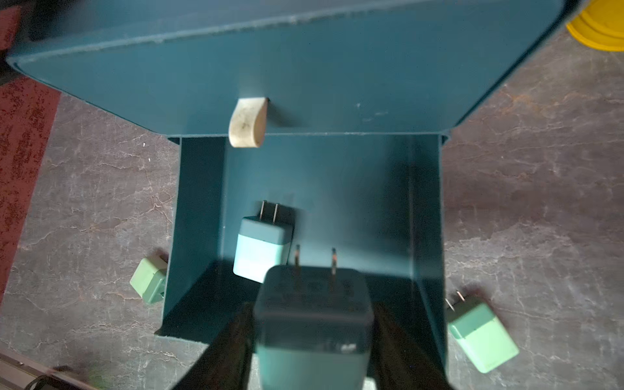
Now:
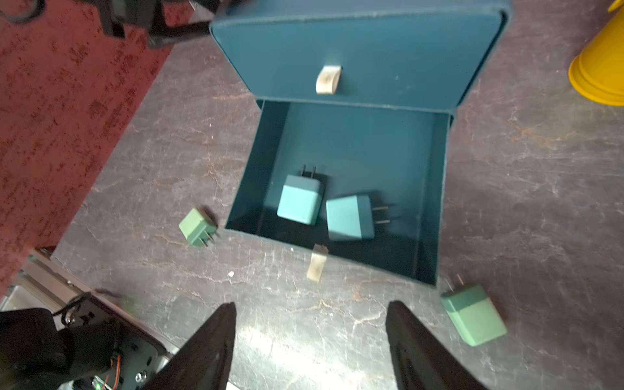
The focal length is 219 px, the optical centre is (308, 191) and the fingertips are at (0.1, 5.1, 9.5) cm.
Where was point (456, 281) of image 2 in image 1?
[455, 296]
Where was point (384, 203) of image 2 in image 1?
[367, 239]
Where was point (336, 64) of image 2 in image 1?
[257, 95]
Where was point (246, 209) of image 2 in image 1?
[194, 277]
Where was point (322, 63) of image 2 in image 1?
[235, 95]
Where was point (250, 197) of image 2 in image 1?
[196, 257]
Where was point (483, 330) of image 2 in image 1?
[493, 353]
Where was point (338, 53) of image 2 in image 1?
[257, 78]
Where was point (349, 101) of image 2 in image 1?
[294, 131]
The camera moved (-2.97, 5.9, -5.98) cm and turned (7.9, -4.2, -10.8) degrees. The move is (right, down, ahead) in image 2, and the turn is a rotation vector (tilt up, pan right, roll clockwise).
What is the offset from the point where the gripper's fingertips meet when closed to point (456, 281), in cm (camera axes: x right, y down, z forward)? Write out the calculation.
Same point in image 1: (455, 296)
Lens distortion: small
Corrected for the turn = (455, 296) rotated by (-7.9, 4.2, 10.8) degrees = (466, 376)
Disparity in y = 376 - 281 = 95 px
Pixels from centre = 376 - 191 = 185 px
Depth = (focal length × move down - pixels from centre × move ahead) / disparity = (219 × 5.9 - 185 × (-5.98)) / 95 = (1292.1 - (-1106.3)) / 95 = 2398.4 / 95 = 25.2 cm
Right of the camera ≈ 17.1 cm
Down from the camera ≈ 9.7 cm
From the fingertips = (right, down, depth) - fingertips = (17.1, 9.7, 25.2) - (0.1, 5.1, 9.5) = (17.0, 4.6, 15.7) cm
Would the fingertips close on that exact spot? no
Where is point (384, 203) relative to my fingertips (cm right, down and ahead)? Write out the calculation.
Same point in image 1: (367, 239)
Lens distortion: small
Corrected for the turn = (367, 239) rotated by (-7.9, 4.2, 10.8) degrees = (374, 286)
Disparity in y = 286 - 203 = 83 px
Pixels from centre = 286 - 191 = 95 px
Depth = (focal length × move down - pixels from centre × move ahead) / disparity = (219 × 5.9 - 95 × (-5.98)) / 83 = (1292.1 - (-568.1)) / 83 = 1860.2 / 83 = 22.4 cm
Right of the camera ≈ 7.9 cm
Down from the camera ≈ 1.1 cm
From the fingertips = (right, down, depth) - fingertips = (7.9, 1.1, 22.4) - (0.1, 5.1, 9.5) = (7.8, -4.0, 12.9) cm
Would the fingertips close on that exact spot? no
